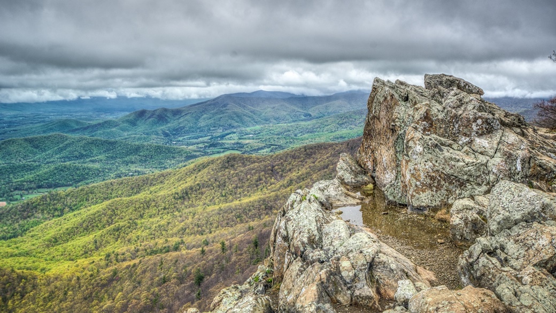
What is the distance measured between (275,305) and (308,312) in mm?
4478

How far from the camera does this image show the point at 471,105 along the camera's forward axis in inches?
869

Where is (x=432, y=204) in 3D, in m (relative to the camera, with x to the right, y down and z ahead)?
(12.08, 3.73, 20.81)

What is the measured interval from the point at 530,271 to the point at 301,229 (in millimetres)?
11841

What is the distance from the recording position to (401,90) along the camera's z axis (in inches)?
1114

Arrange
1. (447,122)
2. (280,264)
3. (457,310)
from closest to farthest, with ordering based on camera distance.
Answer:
(457,310), (280,264), (447,122)

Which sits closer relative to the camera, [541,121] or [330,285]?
[330,285]

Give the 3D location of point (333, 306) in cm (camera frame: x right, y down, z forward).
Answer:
(288, 774, 1369)

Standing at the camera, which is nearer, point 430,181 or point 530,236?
point 530,236

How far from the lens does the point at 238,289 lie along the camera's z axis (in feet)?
70.1

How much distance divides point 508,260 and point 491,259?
727 millimetres

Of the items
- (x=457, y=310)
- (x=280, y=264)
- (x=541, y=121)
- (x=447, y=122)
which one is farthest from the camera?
(x=541, y=121)

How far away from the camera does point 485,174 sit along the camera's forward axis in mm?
19156

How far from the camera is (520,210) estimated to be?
13695 millimetres

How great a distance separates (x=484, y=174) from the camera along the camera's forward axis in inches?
757

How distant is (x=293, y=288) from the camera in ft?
50.9

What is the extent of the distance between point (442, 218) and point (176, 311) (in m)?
74.0

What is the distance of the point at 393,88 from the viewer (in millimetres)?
29078

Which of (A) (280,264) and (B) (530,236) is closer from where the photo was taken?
(B) (530,236)

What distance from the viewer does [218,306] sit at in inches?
773

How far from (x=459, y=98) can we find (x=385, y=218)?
12636 mm

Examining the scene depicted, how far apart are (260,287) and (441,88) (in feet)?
93.6

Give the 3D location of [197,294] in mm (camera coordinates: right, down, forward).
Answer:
(-21608, 37042, 71375)
